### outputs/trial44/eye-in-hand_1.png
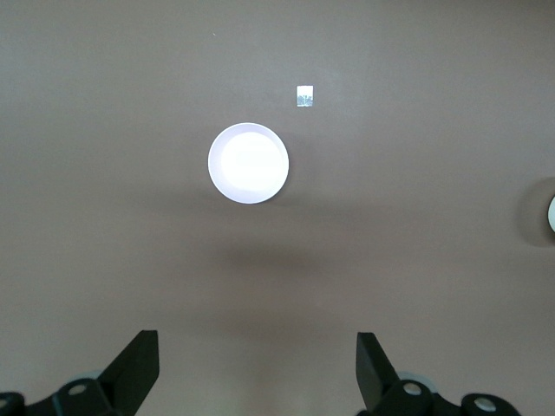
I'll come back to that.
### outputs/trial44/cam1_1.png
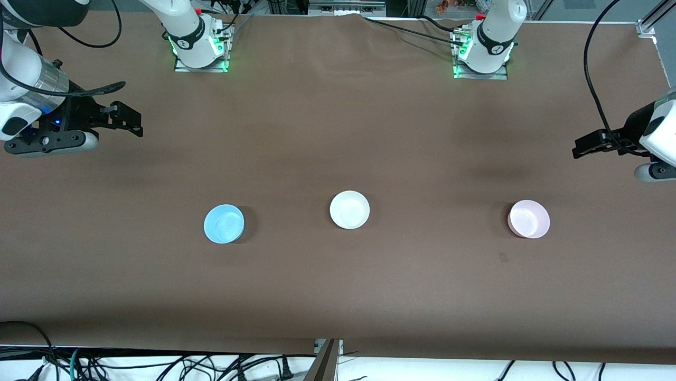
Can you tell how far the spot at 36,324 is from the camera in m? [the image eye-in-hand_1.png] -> 0.628
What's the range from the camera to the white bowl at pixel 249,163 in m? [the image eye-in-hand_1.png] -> 0.547
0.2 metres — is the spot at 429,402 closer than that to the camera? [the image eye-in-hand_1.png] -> yes
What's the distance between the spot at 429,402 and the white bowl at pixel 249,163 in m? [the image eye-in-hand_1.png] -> 0.478
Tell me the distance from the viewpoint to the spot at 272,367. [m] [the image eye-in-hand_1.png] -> 0.638
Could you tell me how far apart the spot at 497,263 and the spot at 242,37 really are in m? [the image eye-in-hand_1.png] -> 0.569
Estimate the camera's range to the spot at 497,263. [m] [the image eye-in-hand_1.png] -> 0.585
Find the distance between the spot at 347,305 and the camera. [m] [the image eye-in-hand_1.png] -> 0.607
